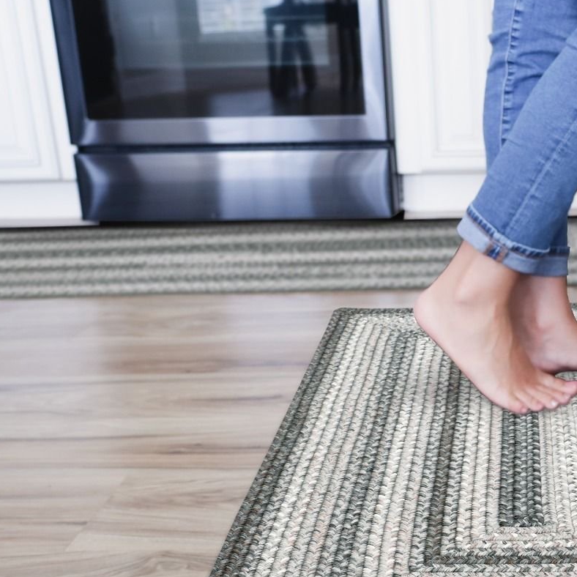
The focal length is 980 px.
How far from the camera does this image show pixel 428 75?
189 cm

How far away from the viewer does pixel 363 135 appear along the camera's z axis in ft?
6.30

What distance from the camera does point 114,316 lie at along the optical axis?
1.58m

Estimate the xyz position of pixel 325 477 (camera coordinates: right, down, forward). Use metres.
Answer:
(0.04, 0.19, 0.98)

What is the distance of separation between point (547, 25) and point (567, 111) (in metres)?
0.14

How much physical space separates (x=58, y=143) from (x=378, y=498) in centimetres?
138

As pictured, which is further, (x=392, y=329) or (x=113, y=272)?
(x=113, y=272)

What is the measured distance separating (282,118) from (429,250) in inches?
16.4

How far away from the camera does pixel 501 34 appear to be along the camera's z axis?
3.51 ft

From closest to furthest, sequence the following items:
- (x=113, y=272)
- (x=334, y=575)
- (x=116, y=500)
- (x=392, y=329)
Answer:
(x=334, y=575), (x=116, y=500), (x=392, y=329), (x=113, y=272)

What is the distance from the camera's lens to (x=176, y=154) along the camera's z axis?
2016mm

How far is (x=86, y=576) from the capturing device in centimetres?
87

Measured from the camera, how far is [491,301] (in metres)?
1.04

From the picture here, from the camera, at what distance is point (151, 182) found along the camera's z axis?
80.4 inches

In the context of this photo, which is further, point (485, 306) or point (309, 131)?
point (309, 131)

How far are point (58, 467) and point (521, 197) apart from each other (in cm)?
57

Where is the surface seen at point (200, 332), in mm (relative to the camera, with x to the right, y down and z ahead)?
(-131, 65, 1476)

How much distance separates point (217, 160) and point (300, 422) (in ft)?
3.25

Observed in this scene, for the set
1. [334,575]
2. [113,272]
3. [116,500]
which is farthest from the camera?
[113,272]

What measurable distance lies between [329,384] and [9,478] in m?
0.39

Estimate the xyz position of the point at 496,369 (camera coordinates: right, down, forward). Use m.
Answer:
(0.23, 0.09, 1.07)

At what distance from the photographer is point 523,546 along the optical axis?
32.9 inches
